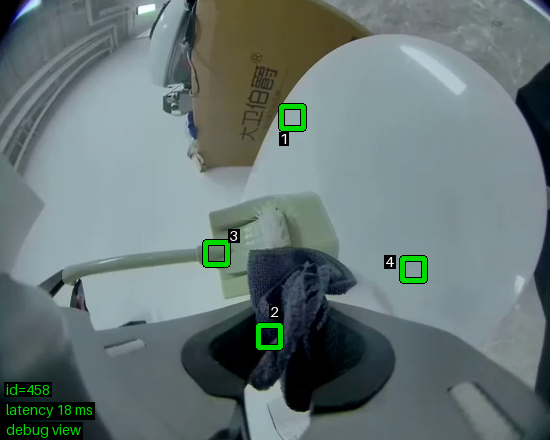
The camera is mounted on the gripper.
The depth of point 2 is 7.4 centimeters.
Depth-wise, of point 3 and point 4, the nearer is point 4.
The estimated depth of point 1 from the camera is 18.2 centimeters.
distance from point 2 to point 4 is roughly 10.6 centimeters
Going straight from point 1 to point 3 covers 19.6 centimeters.
